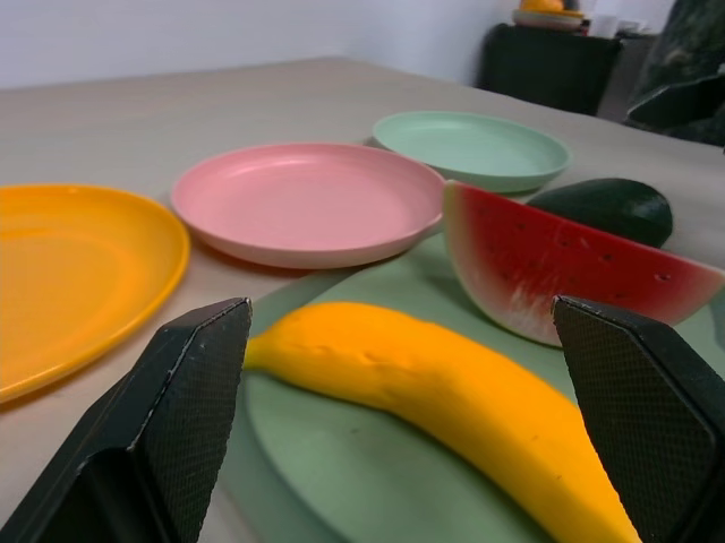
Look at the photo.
[request] Pick the nearer of the point at (321, 229) and the point at (499, 137).
[reply] The point at (321, 229).
[request] What's the z-distance of the point at (41, 345) from the camera in centimeters? A rough figure will do.
[reply] 20 centimeters.
[request] Please report the distance between the lens and the point at (630, 192). (Unit: centimeters) A rough figure will do.
[reply] 28 centimeters.
[request] The point at (314, 321) and the point at (564, 268): which of them is farther from the lens?
[reply] The point at (564, 268).
[request] What's the straight distance from the point at (564, 268) over to the point at (314, 321) in centimeters? A rough figure will do.
[reply] 12 centimeters.
[request] Give an estimate of the distance between the point at (630, 192) and the point at (489, 179). (Unit: centimeters) A rough figure will do.
[reply] 12 centimeters.
